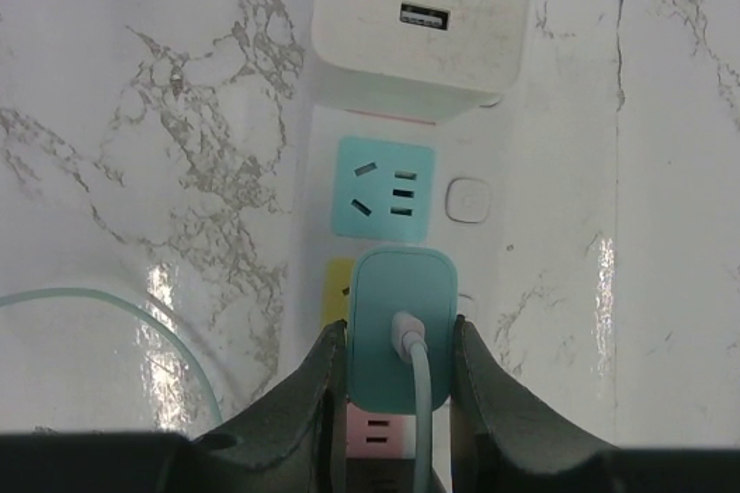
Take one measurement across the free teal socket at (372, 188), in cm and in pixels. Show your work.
True size ≈ 3.3 cm
Edges: (335, 184), (430, 195)
Apparent size = √((430 - 335)² + (195 - 184)²) = 96 px
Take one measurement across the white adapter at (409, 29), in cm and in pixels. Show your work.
True size ≈ 5.3 cm
Edges: (313, 15), (523, 46)
Apparent size = √((523 - 313)² + (46 - 15)²) = 212 px
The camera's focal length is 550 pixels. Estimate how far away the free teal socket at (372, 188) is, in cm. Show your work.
Distance = focal length × true size / apparent size = 550 × 3.3 / 96 = 18.9 cm
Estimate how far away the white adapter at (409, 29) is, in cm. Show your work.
Distance = focal length × true size / apparent size = 550 × 5.3 / 212 = 13.8 cm
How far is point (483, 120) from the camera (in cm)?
22.9
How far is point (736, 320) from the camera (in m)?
0.269
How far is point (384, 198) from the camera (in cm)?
19.0
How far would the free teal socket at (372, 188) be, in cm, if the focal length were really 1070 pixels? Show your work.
Distance = focal length × true size / apparent size = 1070 × 3.3 / 96 = 36.8 cm
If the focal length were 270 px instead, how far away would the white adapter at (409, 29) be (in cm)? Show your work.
Distance = focal length × true size / apparent size = 270 × 5.3 / 212 = 6.8 cm
